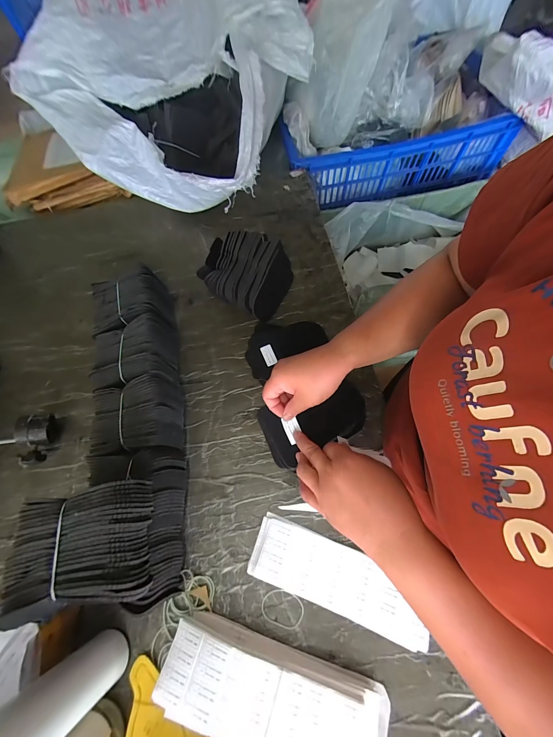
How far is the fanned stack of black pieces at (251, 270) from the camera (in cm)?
59.5
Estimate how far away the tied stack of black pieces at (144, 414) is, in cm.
49.8
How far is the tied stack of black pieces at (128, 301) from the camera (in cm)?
57.5
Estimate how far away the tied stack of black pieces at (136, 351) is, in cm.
54.4
